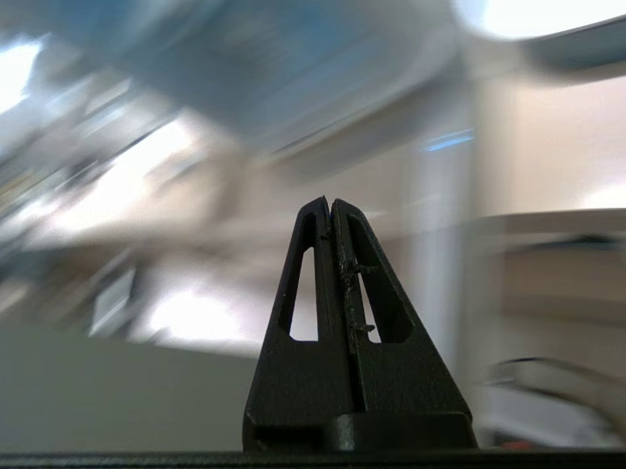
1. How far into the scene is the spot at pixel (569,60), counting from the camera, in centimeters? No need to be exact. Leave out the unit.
39
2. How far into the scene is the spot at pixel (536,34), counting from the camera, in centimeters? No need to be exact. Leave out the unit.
38
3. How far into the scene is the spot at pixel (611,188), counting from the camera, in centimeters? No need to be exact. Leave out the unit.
35
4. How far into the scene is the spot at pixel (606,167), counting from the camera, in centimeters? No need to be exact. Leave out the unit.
36
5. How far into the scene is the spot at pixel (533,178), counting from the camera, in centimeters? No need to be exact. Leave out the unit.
40
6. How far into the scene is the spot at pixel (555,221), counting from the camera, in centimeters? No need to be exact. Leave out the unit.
39
